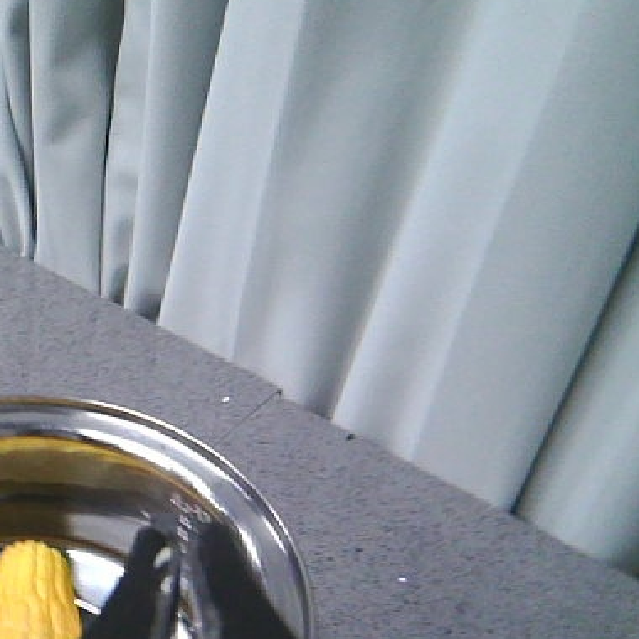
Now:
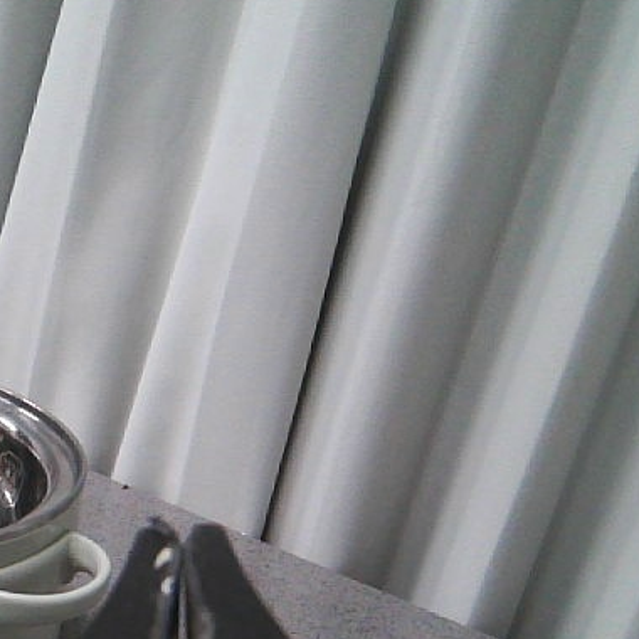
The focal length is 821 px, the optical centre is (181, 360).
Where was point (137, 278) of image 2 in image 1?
[369, 192]
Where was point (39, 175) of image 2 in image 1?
[243, 63]
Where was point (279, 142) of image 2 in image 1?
[595, 25]
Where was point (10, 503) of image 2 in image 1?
hidden
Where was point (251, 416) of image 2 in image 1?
[517, 382]
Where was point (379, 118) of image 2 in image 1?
out of view
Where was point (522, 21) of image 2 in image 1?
out of view
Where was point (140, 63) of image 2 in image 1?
out of view
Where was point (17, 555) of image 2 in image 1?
out of view
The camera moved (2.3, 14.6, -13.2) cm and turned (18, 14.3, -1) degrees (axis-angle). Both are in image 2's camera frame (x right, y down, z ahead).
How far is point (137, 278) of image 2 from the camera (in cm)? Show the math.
Match in image 1: (369, 192)
Lens distortion: small
Corrected for the turn = (369, 192) rotated by (-18, -14.3, 1) degrees = (159, 456)
Parallax in y = 456 - 278 = 178 px
Pixels from centre = 456 - 360 = 96 px
Depth = (focal length × move down - pixels from centre × move ahead) / parallax = (821 × 14.6 - 96 × (-13.2)) / 178 = (11986.6 - (-1267.2)) / 178 = 13253.8 / 178 = 74.5 cm
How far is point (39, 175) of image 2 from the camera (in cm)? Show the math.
Match in image 1: (243, 63)
Lens distortion: small
Corrected for the turn = (243, 63) rotated by (-18, -14.3, 1) degrees = (40, 332)
Parallax in y = 332 - 175 = 157 px
Pixels from centre = 332 - 360 = -28 px
Depth = (focal length × move down - pixels from centre × move ahead) / parallax = (821 × 14.6 - (-28) × (-13.2)) / 157 = (11986.6 - 369.6) / 157 = 11617 / 157 = 74.0 cm
